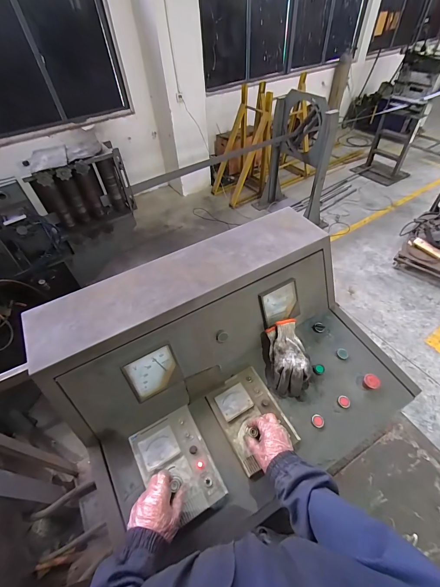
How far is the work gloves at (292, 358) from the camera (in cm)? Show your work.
Edges: (284, 319), (295, 397)
True size ≈ 21.3 cm
Size in pixels = √((295 - 284)² + (397 - 319)²) = 79 px
Focal length ≈ 270 px
Distance = focal length · true size / size in pixels = 270 · 21.3 / 79 = 72.8 cm
